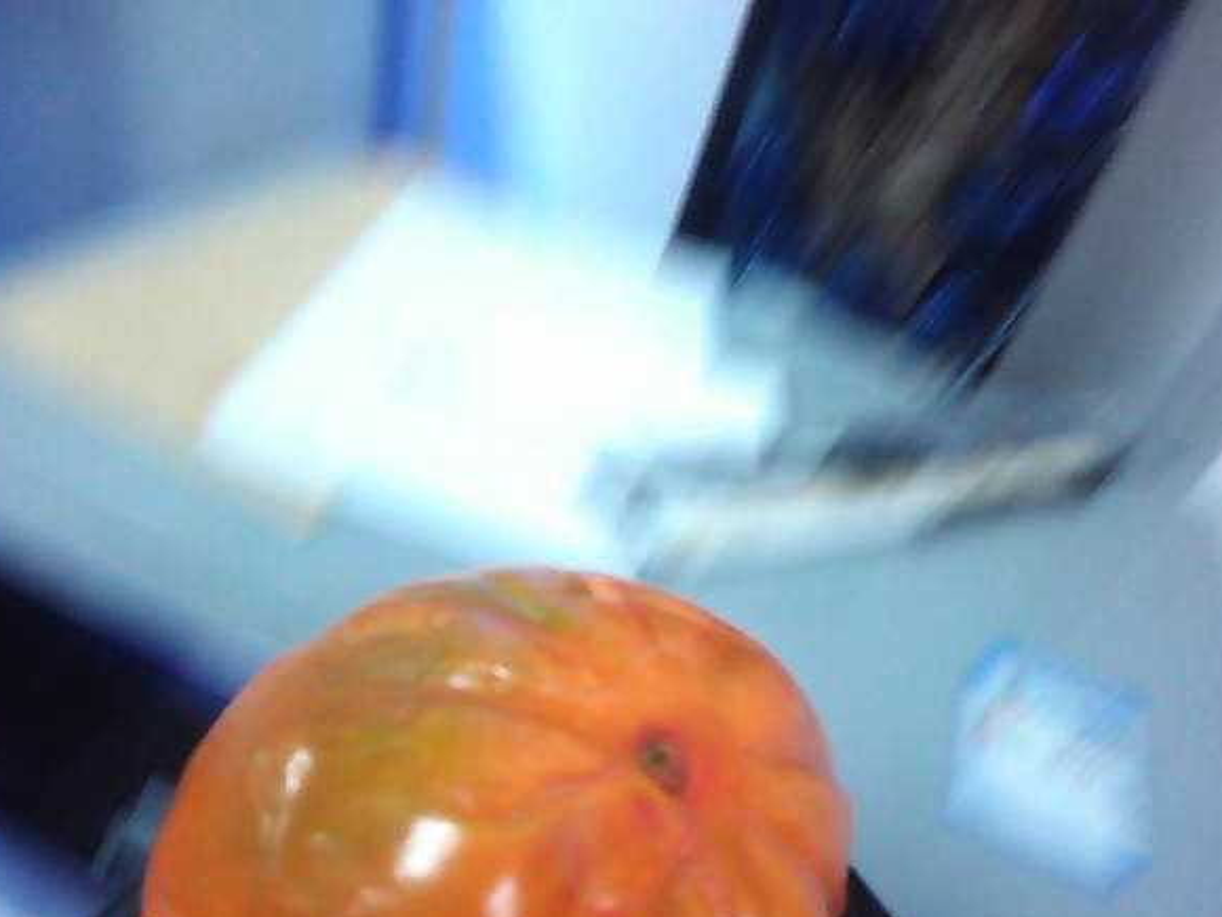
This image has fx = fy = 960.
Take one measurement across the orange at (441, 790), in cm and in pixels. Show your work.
Actual span ≈ 6.5 cm
Opposite edges: (180, 790), (839, 790)
Apparent span = 839 - 180 = 659 px
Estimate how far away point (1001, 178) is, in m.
0.531
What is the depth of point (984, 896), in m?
0.235
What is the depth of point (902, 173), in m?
0.547
